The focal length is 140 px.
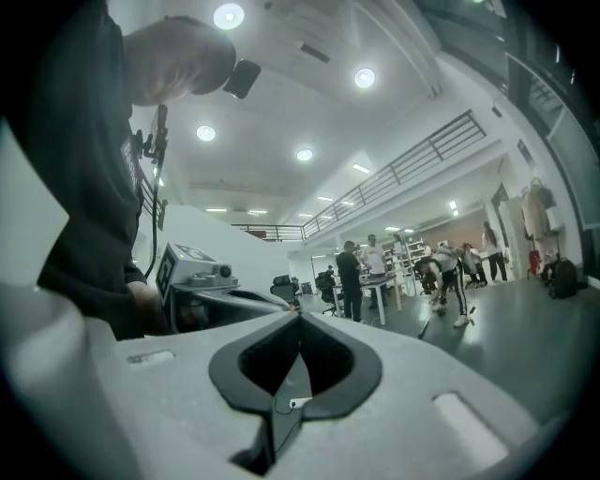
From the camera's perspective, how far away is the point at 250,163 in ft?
15.27

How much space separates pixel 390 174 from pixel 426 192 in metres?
1.19

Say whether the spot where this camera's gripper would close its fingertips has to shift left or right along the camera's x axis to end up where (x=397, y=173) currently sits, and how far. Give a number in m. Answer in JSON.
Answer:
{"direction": "right", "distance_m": 2.564}

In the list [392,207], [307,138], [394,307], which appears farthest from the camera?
[307,138]

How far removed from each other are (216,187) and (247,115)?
3489 mm

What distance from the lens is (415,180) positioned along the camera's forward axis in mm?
2589

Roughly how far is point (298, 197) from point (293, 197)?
250 mm

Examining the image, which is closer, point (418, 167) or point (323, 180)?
point (418, 167)

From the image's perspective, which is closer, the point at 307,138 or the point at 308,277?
the point at 307,138

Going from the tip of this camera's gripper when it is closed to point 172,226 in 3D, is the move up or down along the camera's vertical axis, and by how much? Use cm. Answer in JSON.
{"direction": "up", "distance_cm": 40.3}

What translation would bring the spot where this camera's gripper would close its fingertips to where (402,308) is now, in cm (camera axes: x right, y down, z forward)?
(202.0, 132.9, 219.8)

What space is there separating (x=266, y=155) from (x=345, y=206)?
3318 millimetres

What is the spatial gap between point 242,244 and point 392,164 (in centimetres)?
477.6

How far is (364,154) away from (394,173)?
6.767ft

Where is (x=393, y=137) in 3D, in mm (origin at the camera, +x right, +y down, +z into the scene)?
(2727, -3061, 3225)

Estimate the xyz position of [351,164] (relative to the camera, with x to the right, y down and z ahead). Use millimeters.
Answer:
(2025, -3099, 5235)

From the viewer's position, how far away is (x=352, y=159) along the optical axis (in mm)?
4878

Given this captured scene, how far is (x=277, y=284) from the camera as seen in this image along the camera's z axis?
2.42 m

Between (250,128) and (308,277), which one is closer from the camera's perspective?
(250,128)

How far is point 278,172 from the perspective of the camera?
5383 mm

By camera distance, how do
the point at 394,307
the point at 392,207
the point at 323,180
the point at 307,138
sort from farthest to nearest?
the point at 323,180 > the point at 307,138 > the point at 392,207 > the point at 394,307

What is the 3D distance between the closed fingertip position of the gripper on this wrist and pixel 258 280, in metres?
4.05

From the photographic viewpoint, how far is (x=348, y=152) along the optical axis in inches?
180.99

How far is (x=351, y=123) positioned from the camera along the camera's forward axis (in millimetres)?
3452

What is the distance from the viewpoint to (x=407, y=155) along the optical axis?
283.7cm

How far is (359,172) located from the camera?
5.73 metres

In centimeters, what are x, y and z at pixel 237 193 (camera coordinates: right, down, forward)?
(-302.5, -218.2, 615.1)
